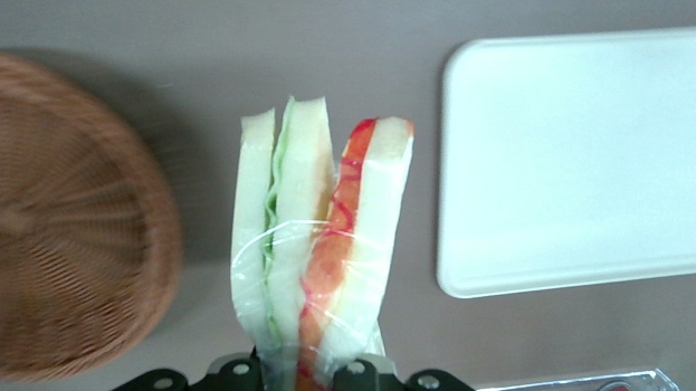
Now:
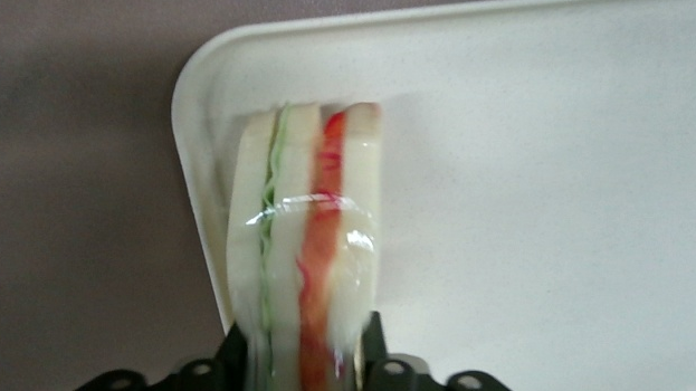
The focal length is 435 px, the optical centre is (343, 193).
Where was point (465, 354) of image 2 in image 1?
[545, 208]
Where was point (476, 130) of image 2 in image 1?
[565, 89]
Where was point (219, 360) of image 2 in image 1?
on the gripper
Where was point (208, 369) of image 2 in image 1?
on the gripper
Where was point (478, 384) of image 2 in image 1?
on the gripper
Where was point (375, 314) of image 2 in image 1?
on the gripper
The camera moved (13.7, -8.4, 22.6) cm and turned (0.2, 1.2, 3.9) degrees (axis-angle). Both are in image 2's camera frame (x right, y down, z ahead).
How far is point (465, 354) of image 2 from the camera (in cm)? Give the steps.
In image 1: (545, 208)
Lens distortion: small
With the camera's turn undone = (545, 208) rotated by (-0.2, -1.2, -3.9) degrees = (535, 196)
Shift in y = 196 - 354 = -158 px
Pixels from centre = 196 - 193 = 3 px
Depth = (focal length × move down - pixels from centre × move ahead) / shift = (435 × (-8.4) - 3 × 22.6) / (-158) = (-3654 - 67.8) / (-158) = -3721.8 / (-158) = 23.6 cm
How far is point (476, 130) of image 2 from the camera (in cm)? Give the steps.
In image 1: (565, 89)
Lens distortion: small
With the camera's turn undone = (565, 89) rotated by (-0.2, -1.2, -3.9) degrees = (546, 77)
Shift in x = 546 - 476 = 70 px
Pixels from centre = 546 - 343 = 203 px
Depth = (focal length × move right - pixels from centre × move ahead) / shift = (435 × 13.7 - 203 × 22.6) / 70 = (5959.5 - 4587.8) / 70 = 1371.7 / 70 = 19.6 cm
